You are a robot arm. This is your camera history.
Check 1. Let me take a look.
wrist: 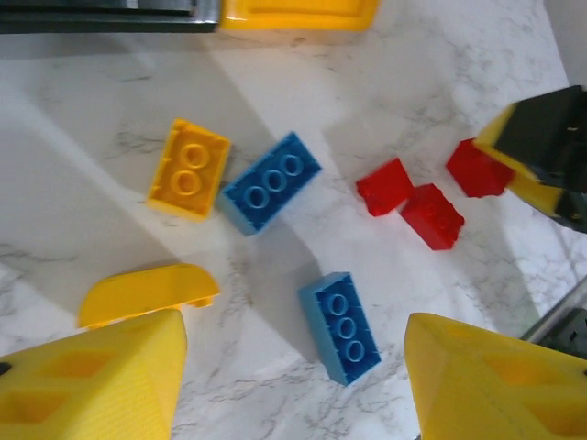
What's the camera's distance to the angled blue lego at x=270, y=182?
217 millimeters
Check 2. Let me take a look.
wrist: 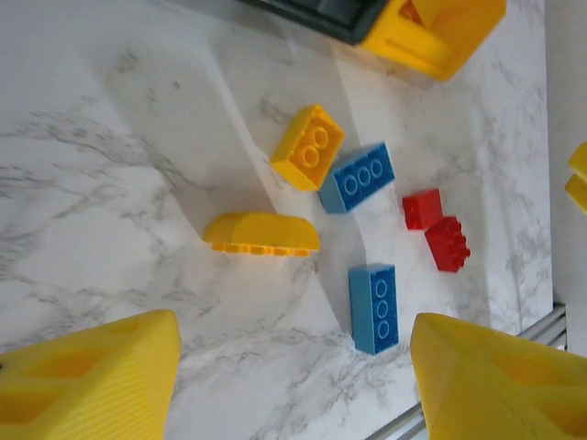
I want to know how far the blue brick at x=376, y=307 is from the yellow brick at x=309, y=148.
130 millimeters
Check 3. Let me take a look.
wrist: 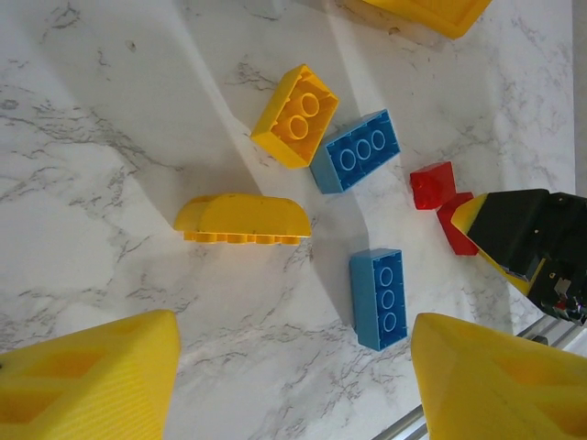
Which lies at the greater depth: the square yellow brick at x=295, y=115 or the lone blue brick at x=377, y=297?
the lone blue brick
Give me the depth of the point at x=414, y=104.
295 millimeters
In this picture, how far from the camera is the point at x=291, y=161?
206 millimeters
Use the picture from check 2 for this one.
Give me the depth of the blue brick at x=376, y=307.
270 millimeters
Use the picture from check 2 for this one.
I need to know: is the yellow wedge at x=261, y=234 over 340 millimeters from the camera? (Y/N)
N
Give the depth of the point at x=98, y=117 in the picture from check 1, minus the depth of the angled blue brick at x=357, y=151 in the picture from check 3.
-32 millimeters
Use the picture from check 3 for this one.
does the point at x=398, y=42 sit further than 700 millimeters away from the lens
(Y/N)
N
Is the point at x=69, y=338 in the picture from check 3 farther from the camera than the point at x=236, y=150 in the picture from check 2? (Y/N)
N
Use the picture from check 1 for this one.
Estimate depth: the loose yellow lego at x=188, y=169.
192 millimeters
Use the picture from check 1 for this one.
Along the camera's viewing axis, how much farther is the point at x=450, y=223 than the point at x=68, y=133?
103 millimeters
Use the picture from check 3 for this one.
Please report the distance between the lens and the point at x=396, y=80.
281 millimeters
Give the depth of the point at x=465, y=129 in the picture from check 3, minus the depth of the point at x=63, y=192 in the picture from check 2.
178 millimeters
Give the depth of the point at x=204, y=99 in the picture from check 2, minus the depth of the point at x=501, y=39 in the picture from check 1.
-196 millimeters
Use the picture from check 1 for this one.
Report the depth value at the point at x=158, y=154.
205 millimeters
